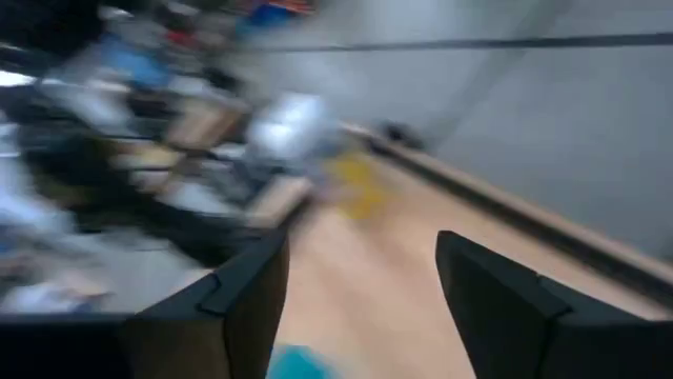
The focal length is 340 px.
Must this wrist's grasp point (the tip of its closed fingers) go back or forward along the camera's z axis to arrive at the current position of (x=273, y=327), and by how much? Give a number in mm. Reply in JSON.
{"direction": "back", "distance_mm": 21}

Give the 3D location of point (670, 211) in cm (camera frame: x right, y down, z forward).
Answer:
(104.2, 6.9, 105.1)

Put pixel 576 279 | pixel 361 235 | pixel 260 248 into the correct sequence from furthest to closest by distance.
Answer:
1. pixel 361 235
2. pixel 576 279
3. pixel 260 248

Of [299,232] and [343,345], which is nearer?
[343,345]

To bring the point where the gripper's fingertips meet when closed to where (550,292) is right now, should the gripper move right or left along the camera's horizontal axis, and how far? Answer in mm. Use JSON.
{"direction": "right", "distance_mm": 32}

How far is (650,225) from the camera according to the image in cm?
106.2

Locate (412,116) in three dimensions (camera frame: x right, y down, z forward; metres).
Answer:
(0.499, -0.464, 2.189)

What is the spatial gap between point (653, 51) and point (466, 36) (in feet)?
3.74

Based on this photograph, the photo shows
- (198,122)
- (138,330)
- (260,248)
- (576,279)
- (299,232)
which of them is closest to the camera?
(138,330)

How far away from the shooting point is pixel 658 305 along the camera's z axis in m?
0.28

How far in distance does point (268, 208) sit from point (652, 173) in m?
1.28

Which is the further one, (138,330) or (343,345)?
(343,345)

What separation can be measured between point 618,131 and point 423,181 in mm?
1234

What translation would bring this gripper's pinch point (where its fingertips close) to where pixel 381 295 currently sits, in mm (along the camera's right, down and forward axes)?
(52, 125, 350)

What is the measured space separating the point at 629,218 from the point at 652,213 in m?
0.06

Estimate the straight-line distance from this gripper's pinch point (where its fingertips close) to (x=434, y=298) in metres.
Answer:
0.34

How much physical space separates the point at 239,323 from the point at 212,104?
82.47 inches

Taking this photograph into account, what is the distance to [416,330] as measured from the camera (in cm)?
39.7

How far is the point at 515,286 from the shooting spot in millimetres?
69

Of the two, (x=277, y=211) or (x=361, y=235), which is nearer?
(x=361, y=235)

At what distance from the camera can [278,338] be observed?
534 mm

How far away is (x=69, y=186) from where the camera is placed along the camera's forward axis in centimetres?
52.5

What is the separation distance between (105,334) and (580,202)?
4.963 feet

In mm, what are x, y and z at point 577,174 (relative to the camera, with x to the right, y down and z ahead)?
(934, -56, 1301)

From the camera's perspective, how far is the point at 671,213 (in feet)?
3.43

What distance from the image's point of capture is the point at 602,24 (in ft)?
5.41

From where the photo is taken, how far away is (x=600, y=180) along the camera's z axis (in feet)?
4.04
